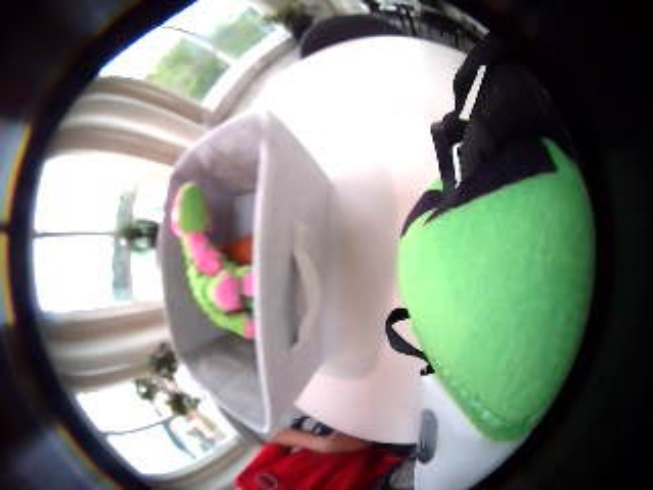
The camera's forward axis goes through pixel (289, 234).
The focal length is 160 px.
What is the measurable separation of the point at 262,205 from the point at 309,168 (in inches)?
3.92

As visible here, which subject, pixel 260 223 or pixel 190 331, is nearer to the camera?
pixel 260 223

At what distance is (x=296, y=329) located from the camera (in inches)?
6.00

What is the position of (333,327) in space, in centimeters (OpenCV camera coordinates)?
(7.0, 15.0, 22.5)

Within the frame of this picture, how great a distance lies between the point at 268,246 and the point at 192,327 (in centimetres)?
26.8

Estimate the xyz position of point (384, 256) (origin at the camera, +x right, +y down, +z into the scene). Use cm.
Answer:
(12.9, 3.0, 19.5)

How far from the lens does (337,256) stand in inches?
9.12

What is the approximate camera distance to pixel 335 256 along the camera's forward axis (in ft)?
0.767

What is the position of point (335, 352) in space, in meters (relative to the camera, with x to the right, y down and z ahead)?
(0.077, 0.198, 0.220)

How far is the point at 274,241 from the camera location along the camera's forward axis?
0.384 feet

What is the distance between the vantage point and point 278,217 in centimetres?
12.2

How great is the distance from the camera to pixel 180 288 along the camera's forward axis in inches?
9.20

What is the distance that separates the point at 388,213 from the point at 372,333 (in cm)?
17.8

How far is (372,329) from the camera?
194 millimetres

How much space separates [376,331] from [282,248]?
19.8 cm

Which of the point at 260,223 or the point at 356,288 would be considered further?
the point at 356,288

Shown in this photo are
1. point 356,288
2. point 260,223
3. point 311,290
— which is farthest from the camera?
point 356,288

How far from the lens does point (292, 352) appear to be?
146mm

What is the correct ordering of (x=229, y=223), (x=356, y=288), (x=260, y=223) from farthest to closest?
1. (x=229, y=223)
2. (x=356, y=288)
3. (x=260, y=223)

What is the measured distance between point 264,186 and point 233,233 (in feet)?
0.760

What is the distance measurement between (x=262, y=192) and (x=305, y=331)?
0.464 feet

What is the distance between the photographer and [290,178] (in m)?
0.138

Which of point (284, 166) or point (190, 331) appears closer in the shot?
point (284, 166)
